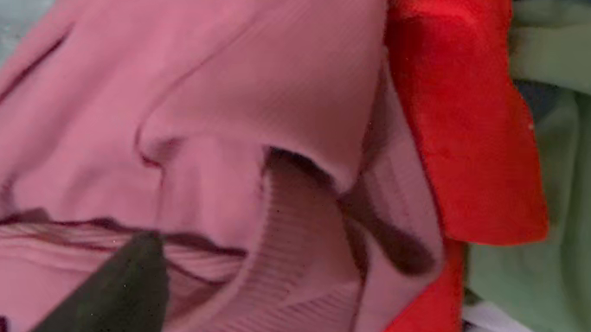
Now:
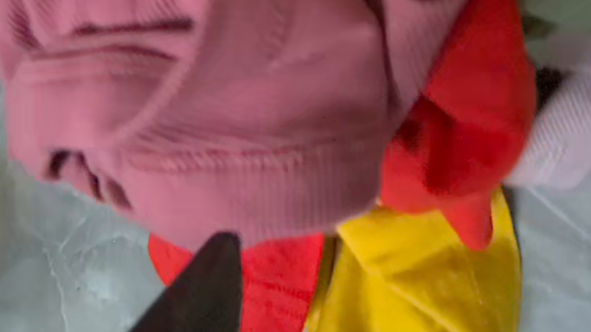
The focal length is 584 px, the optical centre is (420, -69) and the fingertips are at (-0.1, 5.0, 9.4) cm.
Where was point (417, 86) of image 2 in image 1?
out of view
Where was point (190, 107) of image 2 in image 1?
[203, 328]
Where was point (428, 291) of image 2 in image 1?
out of view
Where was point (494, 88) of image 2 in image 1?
out of view
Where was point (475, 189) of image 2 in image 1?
out of view
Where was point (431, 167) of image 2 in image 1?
out of view
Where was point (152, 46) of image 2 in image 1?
[179, 263]
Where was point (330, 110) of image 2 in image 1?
out of view
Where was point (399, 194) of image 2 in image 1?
out of view
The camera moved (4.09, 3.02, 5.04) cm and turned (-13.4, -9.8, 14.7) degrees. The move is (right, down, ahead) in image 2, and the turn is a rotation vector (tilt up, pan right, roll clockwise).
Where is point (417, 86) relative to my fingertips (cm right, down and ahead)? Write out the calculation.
In image 1: out of view, so can't triangulate
Depth ≈ 13.7 cm
Right of the camera ≈ -0.1 cm
Down from the camera ≈ 3.4 cm
Offset = (right, down, depth) − fingertips = (-0.1, 3.4, 13.7) − (-0.1, 5.0, 9.4) = (0.0, -1.6, 4.3) cm
Is that point where the fingertips would close? no
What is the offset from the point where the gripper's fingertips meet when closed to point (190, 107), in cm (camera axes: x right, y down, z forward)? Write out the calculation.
In image 1: (203, 328)
Lens distortion: small
With the camera's turn undone = (203, 328) rotated by (13.4, 9.8, -14.7) degrees = (403, 168)
Disparity in x = 403 − 190 = 213 px
Pixels from centre = 403 − 420 = -17 px
Depth = (focal length × move right − pixels from centre × move ahead) / disparity = (584 × 4.09 − (-17) × 5.04) / 213 = (2388.56 − (-85.68)) / 213 = 2474.24 / 213 = 11.6 cm
Right of the camera ≈ -4.6 cm
Down from the camera ≈ 3.3 cm
Offset = (right, down, depth) − fingertips = (-4.6, 3.3, 11.6) − (-0.1, 5.0, 9.4) = (-4.5, -1.7, 2.2) cm
Is that point where the fingertips would close? no
